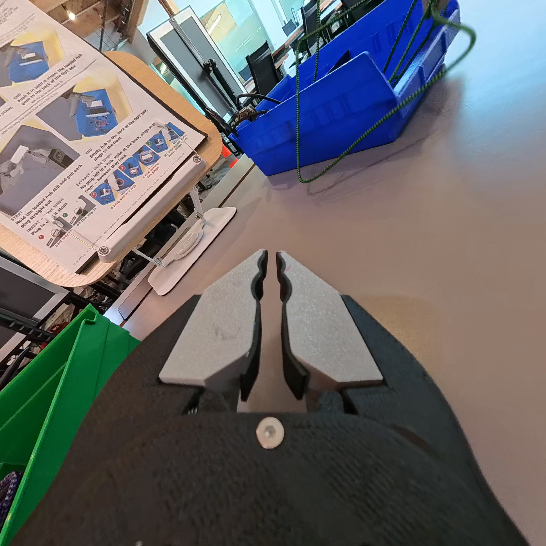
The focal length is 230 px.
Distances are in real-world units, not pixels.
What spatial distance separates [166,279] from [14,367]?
149.8cm

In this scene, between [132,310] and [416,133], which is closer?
[416,133]

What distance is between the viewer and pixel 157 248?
1772mm

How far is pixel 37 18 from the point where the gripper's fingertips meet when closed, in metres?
0.565

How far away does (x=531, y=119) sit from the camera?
18.9cm

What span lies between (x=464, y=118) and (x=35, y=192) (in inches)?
21.05

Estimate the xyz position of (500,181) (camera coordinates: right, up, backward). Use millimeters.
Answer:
(170, 68, -171)

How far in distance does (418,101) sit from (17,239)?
57.0 centimetres

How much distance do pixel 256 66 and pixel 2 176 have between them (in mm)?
3000

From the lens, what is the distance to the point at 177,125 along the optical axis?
37.1cm

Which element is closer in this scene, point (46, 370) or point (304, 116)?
point (46, 370)

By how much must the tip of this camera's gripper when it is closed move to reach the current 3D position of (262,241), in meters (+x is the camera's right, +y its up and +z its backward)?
(-0.015, 0.031, -0.175)

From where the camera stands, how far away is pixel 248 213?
42.2 centimetres

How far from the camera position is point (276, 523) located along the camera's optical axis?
0.039m

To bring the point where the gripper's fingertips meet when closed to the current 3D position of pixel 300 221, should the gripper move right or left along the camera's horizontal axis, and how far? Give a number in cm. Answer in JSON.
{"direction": "right", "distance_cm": 3.7}

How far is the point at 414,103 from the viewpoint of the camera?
279mm

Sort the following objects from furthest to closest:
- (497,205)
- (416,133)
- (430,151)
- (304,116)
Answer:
(304,116) → (416,133) → (430,151) → (497,205)

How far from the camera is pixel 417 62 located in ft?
0.848

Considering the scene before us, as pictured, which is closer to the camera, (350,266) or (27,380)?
(350,266)

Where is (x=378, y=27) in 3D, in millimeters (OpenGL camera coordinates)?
(160, 370, -346)

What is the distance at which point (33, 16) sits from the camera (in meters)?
0.355

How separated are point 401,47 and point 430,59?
0.342ft

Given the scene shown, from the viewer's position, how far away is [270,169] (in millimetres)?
455

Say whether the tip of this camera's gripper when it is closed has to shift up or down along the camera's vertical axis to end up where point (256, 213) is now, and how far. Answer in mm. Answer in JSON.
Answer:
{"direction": "up", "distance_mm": 90}

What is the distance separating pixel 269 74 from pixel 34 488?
3507 millimetres

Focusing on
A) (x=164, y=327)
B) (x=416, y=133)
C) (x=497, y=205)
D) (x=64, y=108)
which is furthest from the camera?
(x=64, y=108)

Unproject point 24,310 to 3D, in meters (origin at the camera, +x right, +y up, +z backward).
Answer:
(-0.655, -0.099, -0.604)
